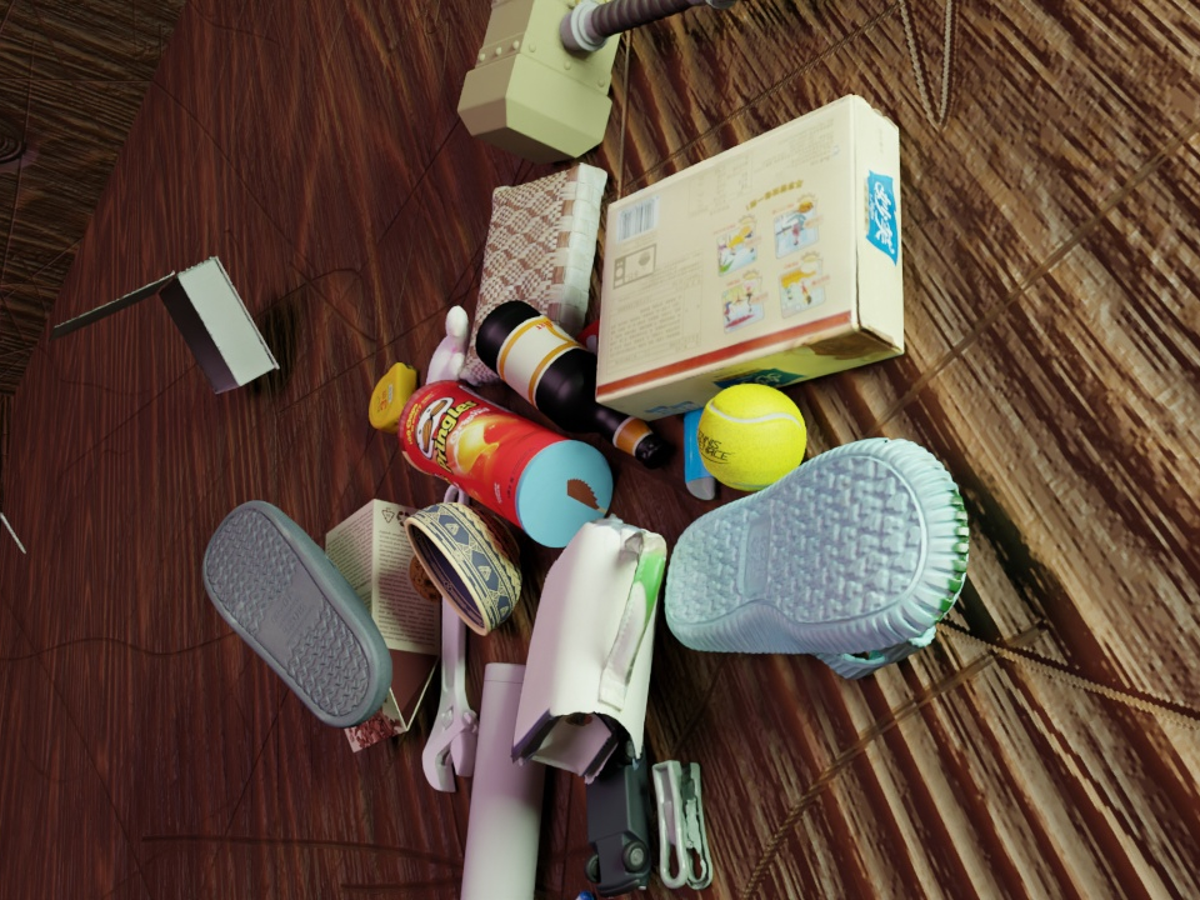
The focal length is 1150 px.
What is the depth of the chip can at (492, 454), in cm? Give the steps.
Opposite edges: (401, 413), (606, 513)
Actual size across the view: about 18.5 cm
Apparent size = sqrt((606 - 401)^2 + (513 - 413)^2) = 228 px
Distance = focal length * actual size / apparent size = 1150 * 18.5 / 228 = 93.3 cm
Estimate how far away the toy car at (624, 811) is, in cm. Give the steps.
Opposite edges: (619, 746), (619, 895)
Actual size across the view: about 9.7 cm
Apparent size = 895 - 746 = 149 px
Distance = focal length * actual size / apparent size = 1150 * 9.7 / 149 = 74.9 cm
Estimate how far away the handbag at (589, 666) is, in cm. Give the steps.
Opposite edges: (618, 518), (574, 774)
Actual size across the view: about 16.4 cm
Apparent size = sqrt((618 - 574)^2 + (774 - 518)^2) = 260 px
Distance = focal length * actual size / apparent size = 1150 * 16.4 / 260 = 72.5 cm
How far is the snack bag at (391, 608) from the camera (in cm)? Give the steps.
Opposite edges: (375, 498), (401, 735)
Actual size across the view: about 21.7 cm
Apparent size = sqrt((401 - 375)^2 + (735 - 498)^2) = 238 px
Distance = focal length * actual size / apparent size = 1150 * 21.7 / 238 = 104.9 cm
